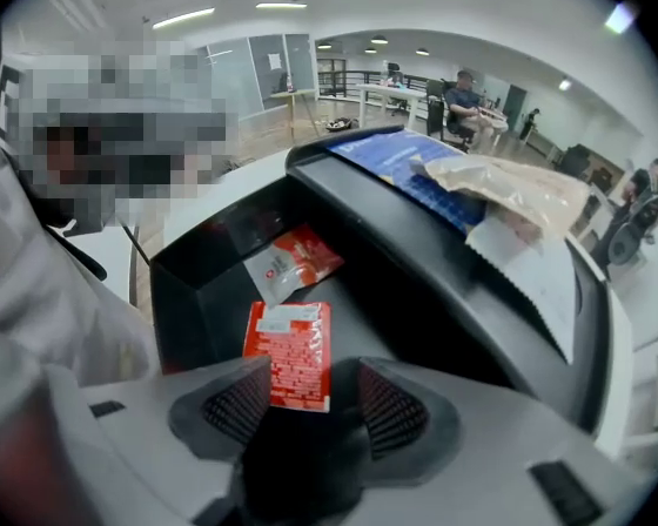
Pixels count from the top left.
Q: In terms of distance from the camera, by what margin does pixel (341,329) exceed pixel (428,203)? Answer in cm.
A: 2.7
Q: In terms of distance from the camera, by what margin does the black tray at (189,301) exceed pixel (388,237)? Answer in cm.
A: 3.7
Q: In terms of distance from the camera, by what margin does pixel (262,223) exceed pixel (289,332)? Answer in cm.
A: 2.0
